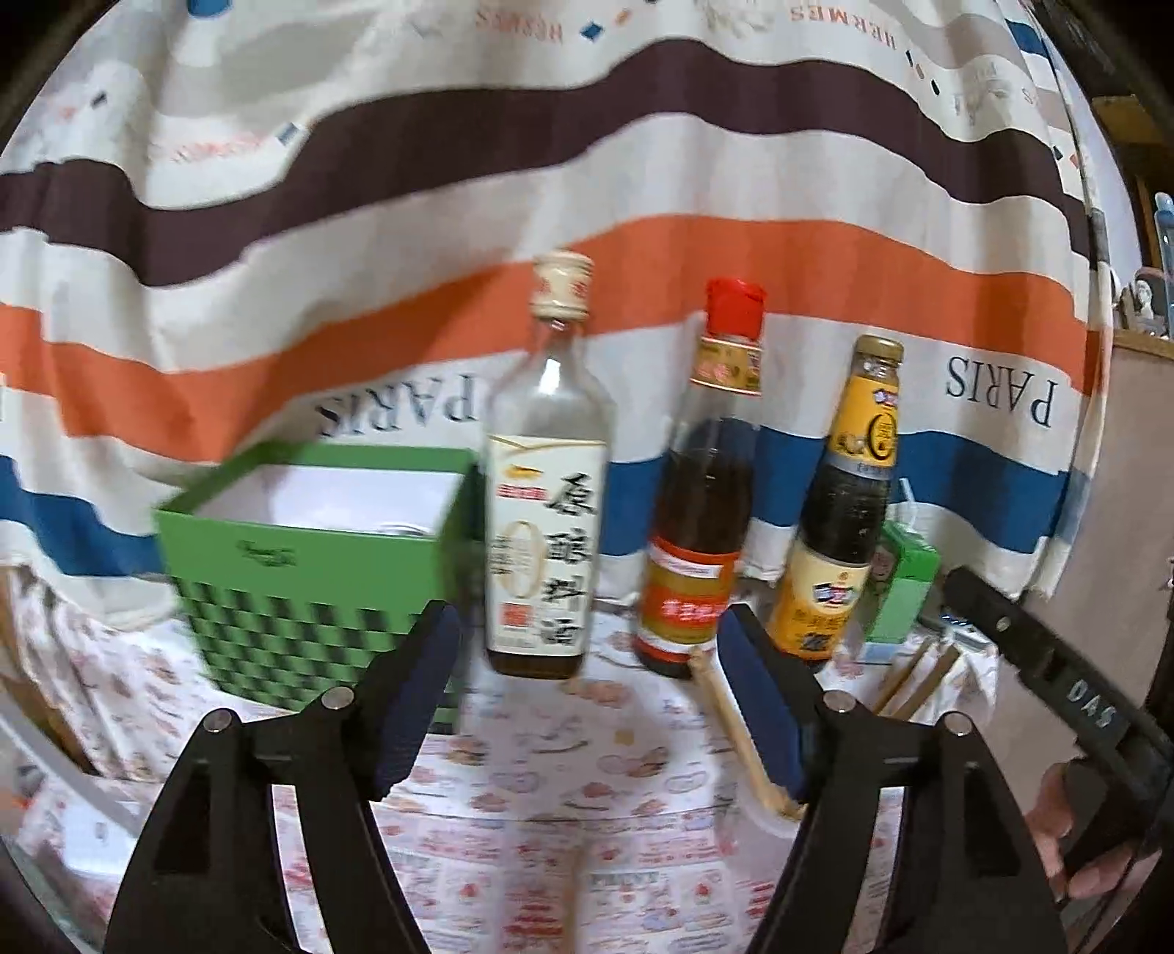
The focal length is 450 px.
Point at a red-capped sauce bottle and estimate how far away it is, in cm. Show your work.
Location: (706, 485)
Opposite edges: (664, 469), (752, 487)
Size in pixels = sqrt((752 - 664)^2 + (487 - 469)^2) = 90 px
True size ≈ 5.4 cm
Distance from the camera = focal length * true size / size in pixels = 450 * 5.4 / 90 = 27.0 cm
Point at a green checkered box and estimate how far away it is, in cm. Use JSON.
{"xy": [303, 558], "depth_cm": 17.4}
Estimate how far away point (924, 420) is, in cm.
28.6
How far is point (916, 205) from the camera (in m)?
0.200
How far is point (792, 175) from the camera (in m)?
0.212
